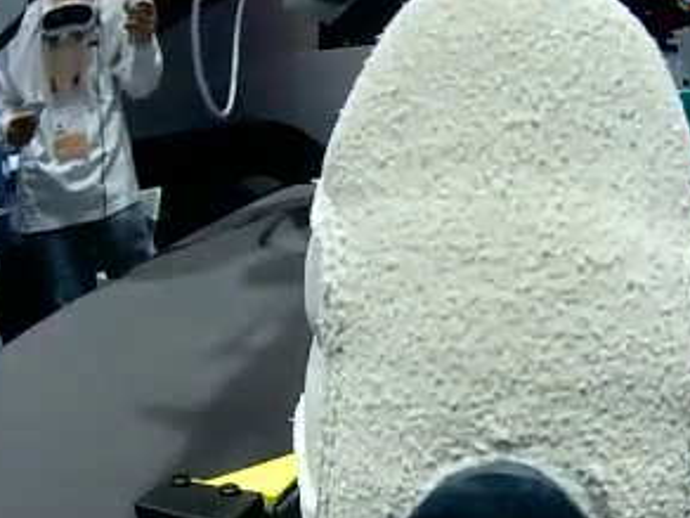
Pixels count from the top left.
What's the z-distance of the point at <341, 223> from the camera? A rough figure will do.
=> 72 millimeters
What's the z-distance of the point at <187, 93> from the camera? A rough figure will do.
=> 2800 millimeters
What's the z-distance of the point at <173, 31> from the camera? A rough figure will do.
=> 2753 millimeters
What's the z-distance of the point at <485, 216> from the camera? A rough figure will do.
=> 64 millimeters
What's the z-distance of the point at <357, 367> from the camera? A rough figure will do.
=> 67 millimeters
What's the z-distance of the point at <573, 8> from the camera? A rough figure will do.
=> 63 millimeters
